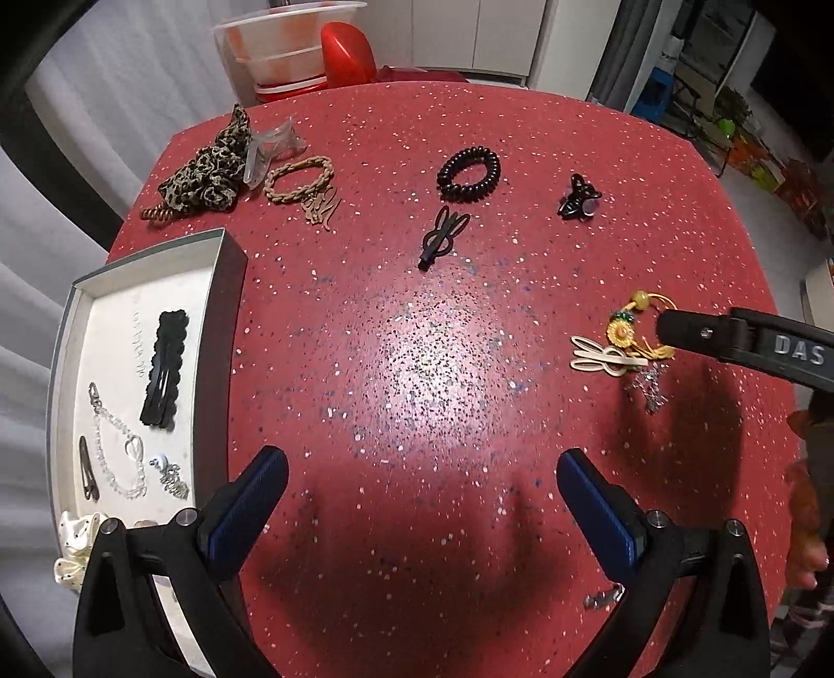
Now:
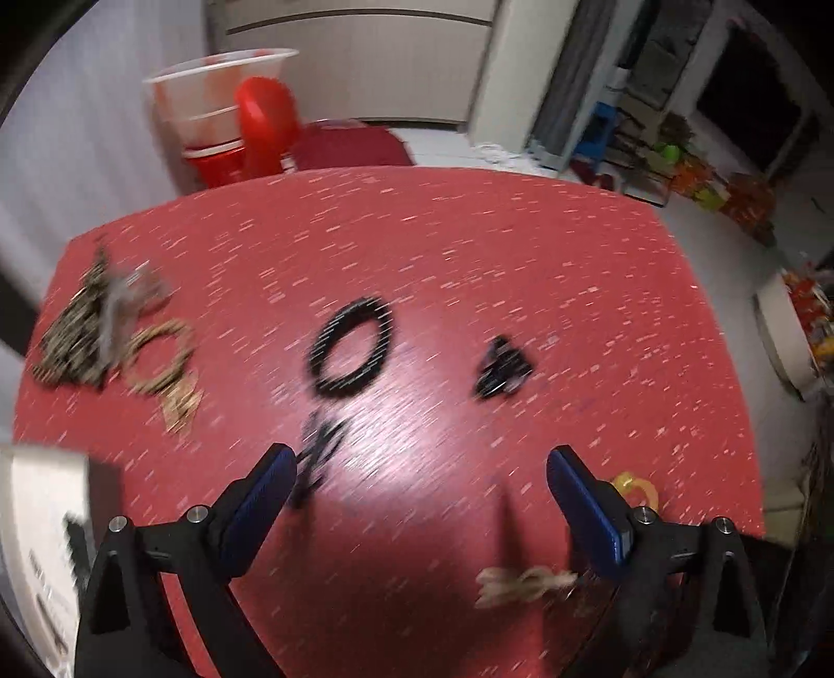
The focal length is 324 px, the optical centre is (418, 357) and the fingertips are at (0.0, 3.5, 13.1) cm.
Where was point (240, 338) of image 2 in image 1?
[373, 169]
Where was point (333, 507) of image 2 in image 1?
[456, 269]
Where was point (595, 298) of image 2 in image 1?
[644, 185]
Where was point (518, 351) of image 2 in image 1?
[590, 186]
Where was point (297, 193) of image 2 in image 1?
[410, 93]
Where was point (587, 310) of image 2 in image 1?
[638, 190]
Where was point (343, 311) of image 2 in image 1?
[462, 153]
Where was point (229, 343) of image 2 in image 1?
[364, 171]
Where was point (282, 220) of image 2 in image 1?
[399, 108]
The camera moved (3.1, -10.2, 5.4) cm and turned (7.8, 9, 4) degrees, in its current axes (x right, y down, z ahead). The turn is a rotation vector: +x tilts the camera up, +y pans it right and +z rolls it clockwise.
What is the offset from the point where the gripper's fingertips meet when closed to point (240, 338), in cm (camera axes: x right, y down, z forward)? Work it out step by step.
In image 1: (373, 169)
Lens distortion: too large to triangulate
Depth ≈ 17.6 cm
Right of the camera ≈ -10.9 cm
Down from the camera ≈ -1.1 cm
Offset = (right, down, depth) - fingertips = (-10.9, -1.1, 17.6) - (0.0, 3.5, 13.1) = (-10.9, -4.6, 4.5) cm
Between the fingers? no
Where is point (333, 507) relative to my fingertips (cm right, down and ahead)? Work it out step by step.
In image 1: (456, 269)
Lens distortion: too large to triangulate
Depth ≈ 14.5 cm
Right of the camera ≈ -4.3 cm
Down from the camera ≈ 7.5 cm
Offset = (right, down, depth) - fingertips = (-4.3, 7.5, 14.5) - (0.0, 3.5, 13.1) = (-4.3, 4.0, 1.4) cm
Between the fingers? no
